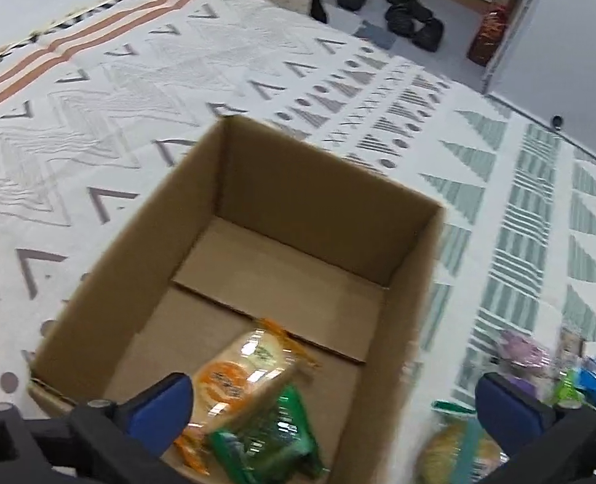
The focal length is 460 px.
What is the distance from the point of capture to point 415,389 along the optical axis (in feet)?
0.949

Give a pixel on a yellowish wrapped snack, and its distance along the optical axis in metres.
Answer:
(455, 460), 0.233 metres

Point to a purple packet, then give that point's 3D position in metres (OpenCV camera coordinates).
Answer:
[522,352], at (0.161, 0.079, 0.294)

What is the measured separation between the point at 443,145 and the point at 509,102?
46.58 inches

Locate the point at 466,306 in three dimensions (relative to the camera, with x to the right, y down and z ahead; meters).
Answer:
(0.135, 0.051, 0.347)

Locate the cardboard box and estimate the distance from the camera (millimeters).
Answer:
(322, 178), 284 millimeters

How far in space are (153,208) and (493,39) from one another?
5.969 feet

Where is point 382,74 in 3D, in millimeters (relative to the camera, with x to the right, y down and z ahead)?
(109, -225, 578)

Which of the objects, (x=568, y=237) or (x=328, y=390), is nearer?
(x=328, y=390)

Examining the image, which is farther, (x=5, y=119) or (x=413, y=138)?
(x=413, y=138)

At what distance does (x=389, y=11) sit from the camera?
177.7 centimetres

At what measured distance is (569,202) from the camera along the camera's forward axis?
47.9 cm

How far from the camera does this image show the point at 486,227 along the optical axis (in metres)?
0.420

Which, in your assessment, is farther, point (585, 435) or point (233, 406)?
point (233, 406)

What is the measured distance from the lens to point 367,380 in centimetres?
25.9

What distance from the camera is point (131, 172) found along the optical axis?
1.213ft

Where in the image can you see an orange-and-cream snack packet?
[235, 371]

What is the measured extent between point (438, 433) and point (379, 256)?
0.126m

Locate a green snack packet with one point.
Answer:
(270, 432)

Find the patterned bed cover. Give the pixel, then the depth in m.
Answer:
(31, 152), 0.366 m

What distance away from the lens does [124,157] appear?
1.247 ft

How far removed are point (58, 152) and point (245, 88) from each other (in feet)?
0.720

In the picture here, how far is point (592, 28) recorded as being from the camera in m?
1.118
